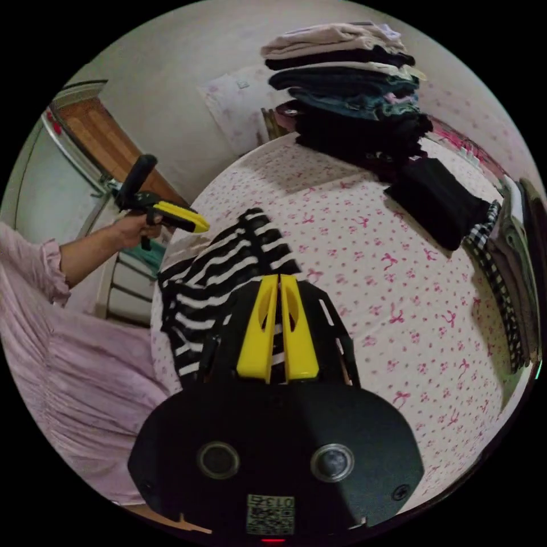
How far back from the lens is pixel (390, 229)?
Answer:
Pixel (390, 229) sits about 21.6 centimetres away.
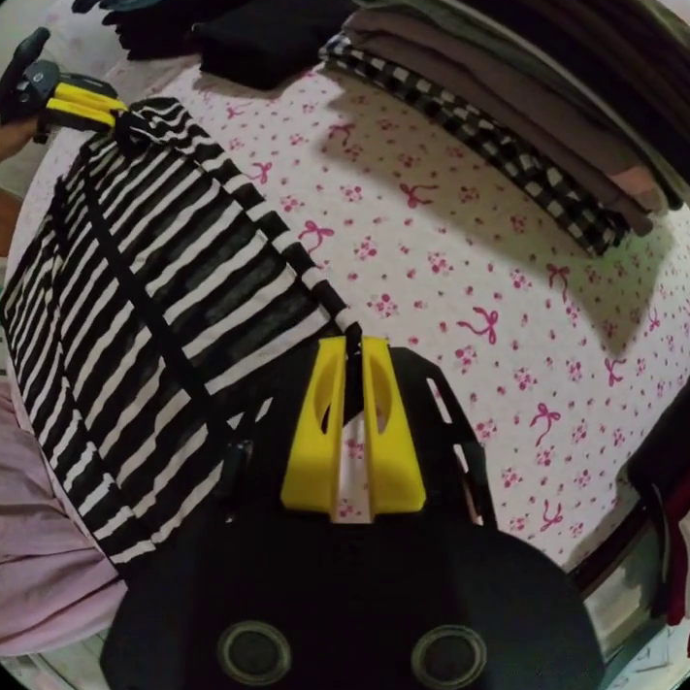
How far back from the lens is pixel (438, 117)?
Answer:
Pixel (438, 117) sits about 17.5 centimetres away.
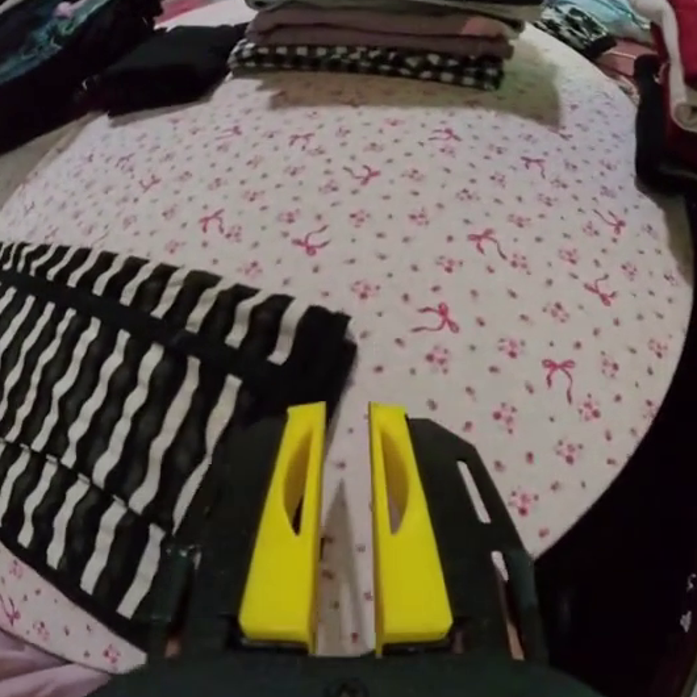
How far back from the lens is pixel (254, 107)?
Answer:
Pixel (254, 107) sits about 36.2 centimetres away.
